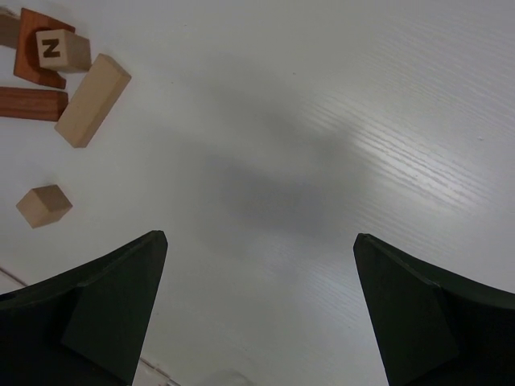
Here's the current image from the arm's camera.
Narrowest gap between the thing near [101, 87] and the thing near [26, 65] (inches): 0.8 in
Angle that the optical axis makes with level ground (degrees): 73°
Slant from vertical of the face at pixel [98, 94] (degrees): 87°
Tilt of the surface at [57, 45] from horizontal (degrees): 0°
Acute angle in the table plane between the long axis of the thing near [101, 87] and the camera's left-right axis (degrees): 49°
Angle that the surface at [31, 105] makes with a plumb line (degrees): 90°
